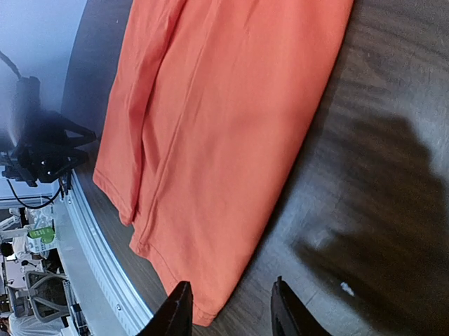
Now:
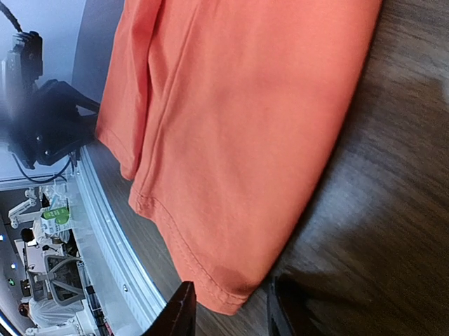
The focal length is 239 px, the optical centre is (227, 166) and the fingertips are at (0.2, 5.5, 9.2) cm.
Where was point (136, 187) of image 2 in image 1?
[136, 236]
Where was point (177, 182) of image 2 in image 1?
[167, 236]
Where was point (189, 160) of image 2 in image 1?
[176, 224]
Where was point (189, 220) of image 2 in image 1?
[176, 262]
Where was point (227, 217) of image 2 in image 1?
[202, 263]
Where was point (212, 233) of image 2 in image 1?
[192, 272]
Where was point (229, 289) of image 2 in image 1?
[204, 308]
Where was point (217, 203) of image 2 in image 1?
[195, 254]
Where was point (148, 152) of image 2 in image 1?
[146, 214]
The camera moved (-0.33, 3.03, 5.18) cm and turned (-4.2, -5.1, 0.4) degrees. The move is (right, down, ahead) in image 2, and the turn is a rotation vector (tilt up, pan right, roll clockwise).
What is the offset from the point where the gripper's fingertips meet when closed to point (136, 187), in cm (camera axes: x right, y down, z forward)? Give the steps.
Match in image 1: (136, 236)
Lens distortion: too large to triangulate
Depth ≈ 14.9 cm
Right of the camera ≈ -6.0 cm
Down from the camera ≈ 1.4 cm
Offset = (right, down, depth) − fingertips = (-6.0, 1.4, 14.9) − (0.2, 5.5, 9.2) = (-6.2, -4.1, 5.7) cm
Would closing now pinch that exact spot? no
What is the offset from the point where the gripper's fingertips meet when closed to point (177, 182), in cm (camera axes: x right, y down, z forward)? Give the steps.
Match in image 1: (167, 236)
Lens distortion: too large to triangulate
Depth ≈ 12.1 cm
Right of the camera = (x − centre x) × depth / focal length = (177 − 227) × 12.1 / 239 = -2.5 cm
Down from the camera = (y − centre y) × depth / focal length = (182 − 166) × 12.1 / 239 = 0.8 cm
Offset = (right, down, depth) − fingertips = (-2.5, 0.8, 12.1) − (0.2, 5.5, 9.2) = (-2.7, -4.7, 2.9) cm
Would closing now pinch that exact spot? no
